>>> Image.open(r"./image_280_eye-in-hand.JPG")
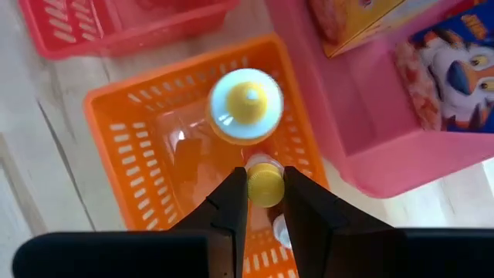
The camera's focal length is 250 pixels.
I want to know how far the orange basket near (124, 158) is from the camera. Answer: 5.8 inches
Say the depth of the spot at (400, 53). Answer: 7.2 inches
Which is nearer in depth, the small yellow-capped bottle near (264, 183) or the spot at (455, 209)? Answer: the small yellow-capped bottle near (264, 183)
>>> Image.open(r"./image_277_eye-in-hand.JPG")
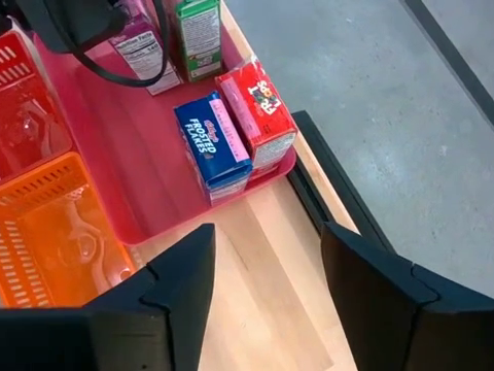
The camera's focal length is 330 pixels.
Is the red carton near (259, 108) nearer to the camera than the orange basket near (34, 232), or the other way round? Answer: the red carton
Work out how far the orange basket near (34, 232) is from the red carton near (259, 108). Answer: 11.0 inches
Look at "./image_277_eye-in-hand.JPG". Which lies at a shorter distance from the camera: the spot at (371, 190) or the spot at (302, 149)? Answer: the spot at (302, 149)
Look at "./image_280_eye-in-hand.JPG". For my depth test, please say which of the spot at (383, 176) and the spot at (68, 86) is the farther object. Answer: the spot at (68, 86)
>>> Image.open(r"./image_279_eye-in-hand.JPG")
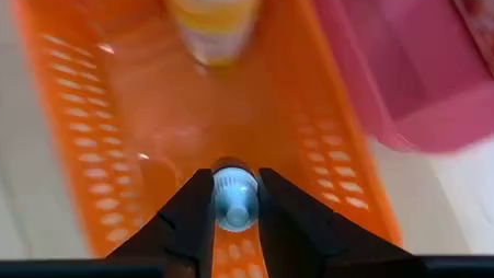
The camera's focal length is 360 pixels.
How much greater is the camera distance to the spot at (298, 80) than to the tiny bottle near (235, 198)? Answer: 2.7 inches
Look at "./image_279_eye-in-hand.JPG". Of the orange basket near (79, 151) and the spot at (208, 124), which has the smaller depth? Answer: the orange basket near (79, 151)
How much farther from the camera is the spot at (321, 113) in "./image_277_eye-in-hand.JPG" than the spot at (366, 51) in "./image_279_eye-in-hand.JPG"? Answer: 42.1 inches
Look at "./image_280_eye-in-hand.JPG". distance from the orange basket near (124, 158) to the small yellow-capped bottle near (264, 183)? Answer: 3.7 inches
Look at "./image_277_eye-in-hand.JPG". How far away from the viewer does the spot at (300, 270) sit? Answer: 14.3 inches
